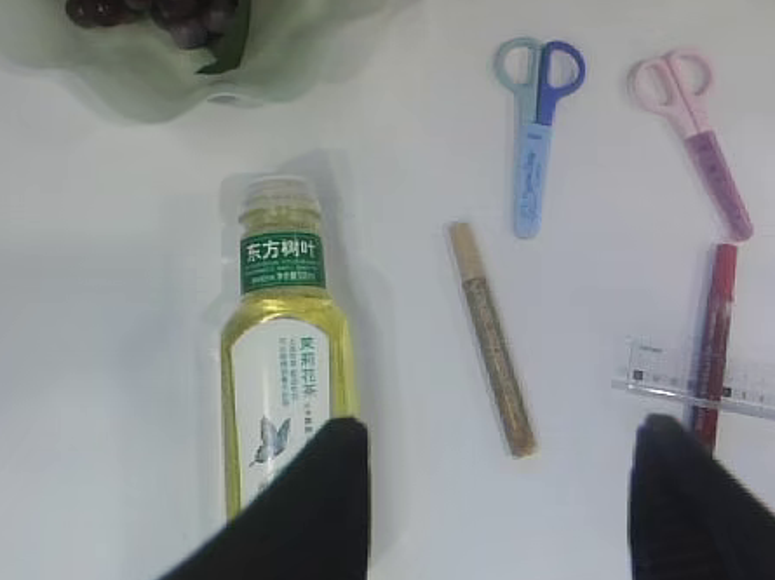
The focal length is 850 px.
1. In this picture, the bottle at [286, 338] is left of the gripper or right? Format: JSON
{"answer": "left"}
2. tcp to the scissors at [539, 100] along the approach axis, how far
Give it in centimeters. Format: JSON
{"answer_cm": 39.5}
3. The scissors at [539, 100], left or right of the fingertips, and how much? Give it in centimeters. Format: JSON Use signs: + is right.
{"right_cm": 2.5}
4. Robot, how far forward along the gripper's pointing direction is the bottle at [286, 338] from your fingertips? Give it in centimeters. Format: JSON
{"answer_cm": 25.1}
